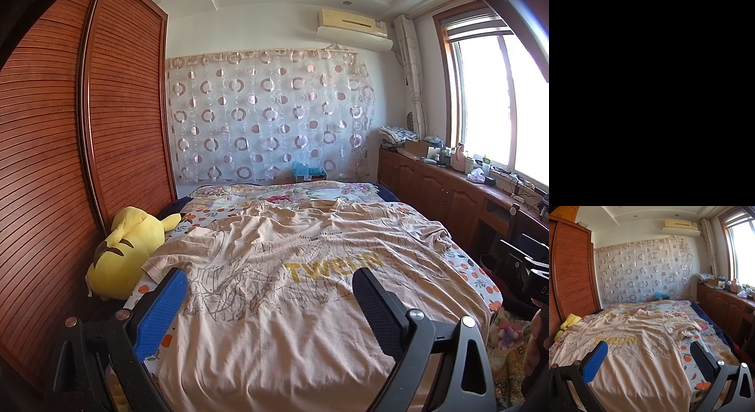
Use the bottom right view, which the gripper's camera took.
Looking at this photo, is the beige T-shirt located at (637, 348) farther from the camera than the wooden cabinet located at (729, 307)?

no

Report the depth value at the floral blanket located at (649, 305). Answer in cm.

about 144.5 cm

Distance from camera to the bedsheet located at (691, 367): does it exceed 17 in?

no

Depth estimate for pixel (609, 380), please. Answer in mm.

about 172 mm

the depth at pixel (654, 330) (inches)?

about 14.4 in

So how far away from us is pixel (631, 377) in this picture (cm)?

about 18.3 cm

